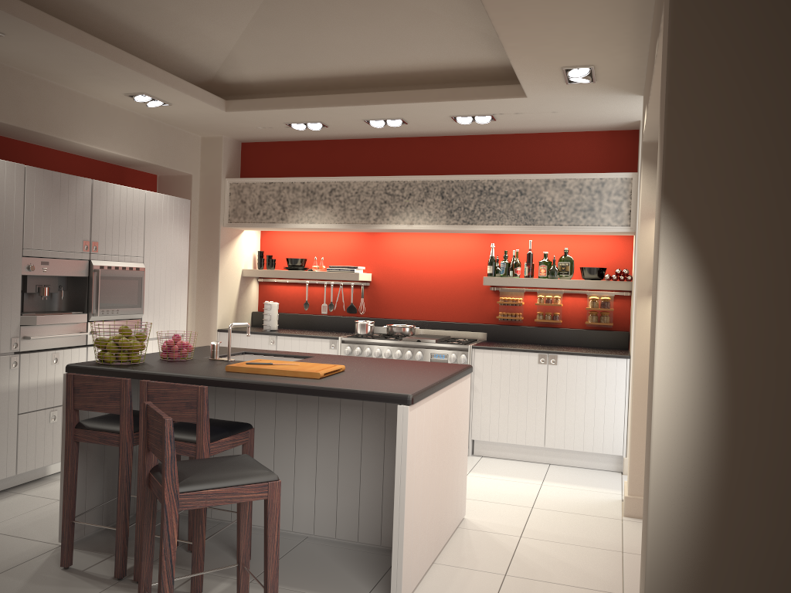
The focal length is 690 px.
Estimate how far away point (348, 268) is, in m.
7.279
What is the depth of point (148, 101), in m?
5.641
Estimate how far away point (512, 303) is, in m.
6.787
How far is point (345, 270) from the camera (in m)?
7.256
